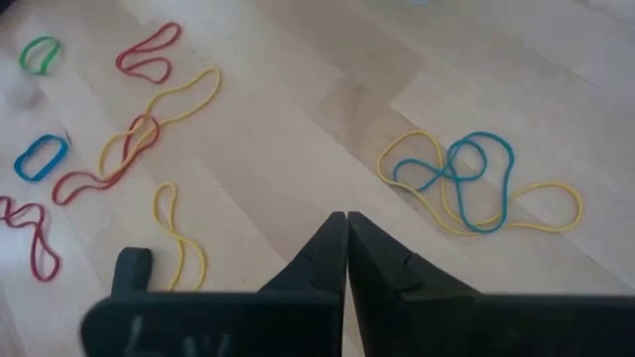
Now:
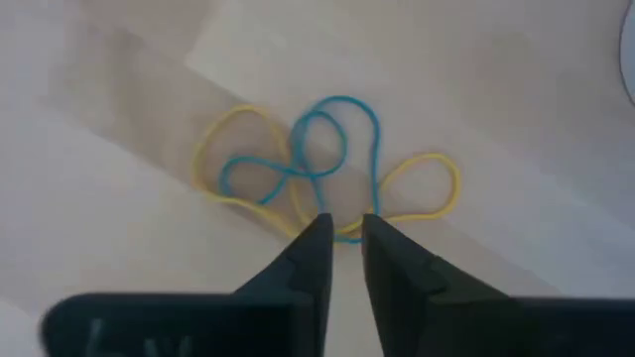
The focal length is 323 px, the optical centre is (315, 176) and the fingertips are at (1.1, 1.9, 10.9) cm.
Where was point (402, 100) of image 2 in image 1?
[535, 142]
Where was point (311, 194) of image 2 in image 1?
[453, 192]
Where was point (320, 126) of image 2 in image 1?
[468, 149]
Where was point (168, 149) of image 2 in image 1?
[366, 150]
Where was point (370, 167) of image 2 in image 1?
[503, 183]
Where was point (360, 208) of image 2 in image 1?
[491, 210]
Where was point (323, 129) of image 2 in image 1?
[470, 152]
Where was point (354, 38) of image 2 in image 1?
[502, 100]
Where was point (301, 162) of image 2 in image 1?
[450, 170]
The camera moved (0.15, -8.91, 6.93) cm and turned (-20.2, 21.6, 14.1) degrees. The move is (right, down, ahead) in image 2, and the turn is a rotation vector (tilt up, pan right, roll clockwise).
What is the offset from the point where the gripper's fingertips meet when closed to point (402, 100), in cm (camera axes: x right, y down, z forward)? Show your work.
Same point in image 1: (535, 142)
Lens distortion: small
Without the rotation = (535, 142) rotated by (20.2, -21.6, -14.1) degrees = (376, -5)
Parallax in y = -5 − 100 = -105 px
Pixels from centre = -5 − 176 = -181 px
Depth = (focal length × move down − pixels from centre × move ahead) / parallax = (323 × (-8.91) − (-181) × 6.93) / (-105) = (-2877.93 − (-1254.33)) / (-105) = -1623.6 / (-105) = 15.5 cm
Right of the camera = (x − centre x) × depth / focal length = (402 − 315) × 15.5 / 323 = 4.2 cm
Down from the camera = (y − centre y) × depth / focal length = (100 − 176) × 15.5 / 323 = -3.6 cm
From the fingertips = (right, down, depth) − fingertips = (4.2, -3.6, 15.5) − (1.1, 1.9, 10.9) = (3.1, -5.5, 4.6) cm
Is that point where the fingertips would close? no
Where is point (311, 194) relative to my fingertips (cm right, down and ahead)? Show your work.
Same point in image 1: (453, 192)
Lens distortion: small
Without the rotation = (453, 192) rotated by (20.2, -21.6, -14.1) degrees = (313, 59)
Parallax in y = 59 − 194 = -135 px
Pixels from centre = 59 − 176 = -117 px
Depth = (focal length × move down − pixels from centre × move ahead) / parallax = (323 × (-8.91) − (-117) × 6.93) / (-135) = (-2877.93 − (-810.81)) / (-135) = -2067.12 / (-135) = 15.3 cm
Right of the camera = (x − centre x) × depth / focal length = (311 − 315) × 15.3 / 323 = -0.2 cm
Down from the camera = (y − centre y) × depth / focal length = (194 − 176) × 15.3 / 323 = 0.9 cm
From the fingertips = (right, down, depth) − fingertips = (-0.2, 0.9, 15.3) − (1.1, 1.9, 10.9) = (-1.3, -1.0, 4.4) cm
Is that point where the fingertips would close? no
